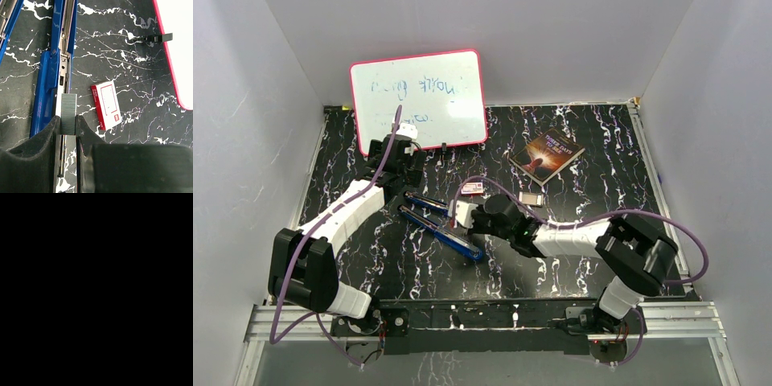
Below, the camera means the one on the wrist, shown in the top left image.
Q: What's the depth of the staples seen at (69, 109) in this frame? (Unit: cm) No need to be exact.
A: 15
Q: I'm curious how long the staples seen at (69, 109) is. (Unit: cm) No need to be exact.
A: 3
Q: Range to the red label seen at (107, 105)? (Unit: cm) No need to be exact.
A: 26
